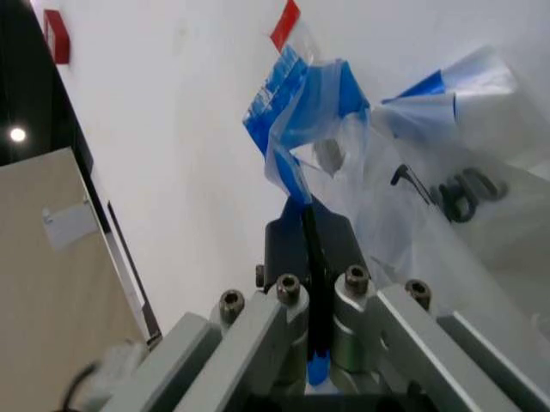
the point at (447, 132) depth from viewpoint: 252 mm
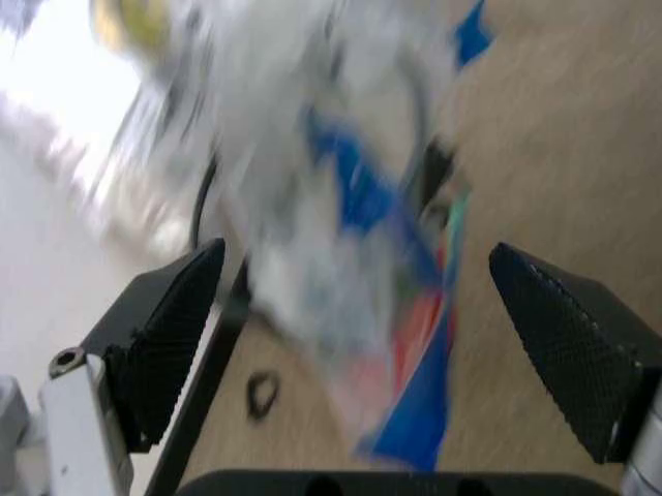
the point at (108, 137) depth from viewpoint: 365 mm
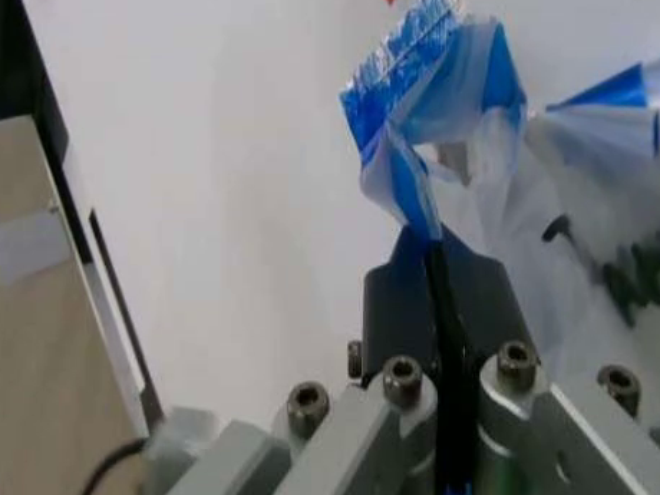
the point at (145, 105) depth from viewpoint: 744 mm
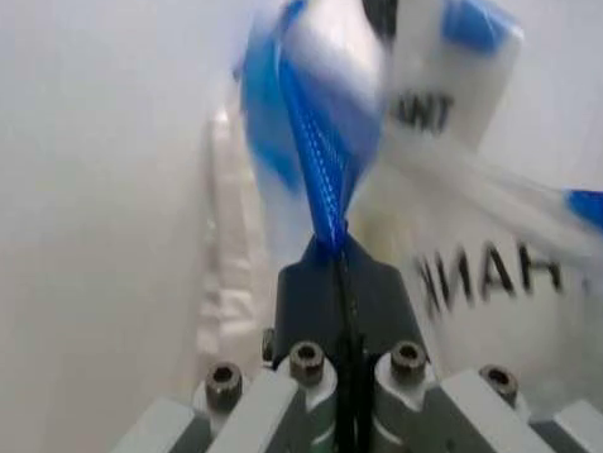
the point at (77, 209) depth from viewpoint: 357 mm
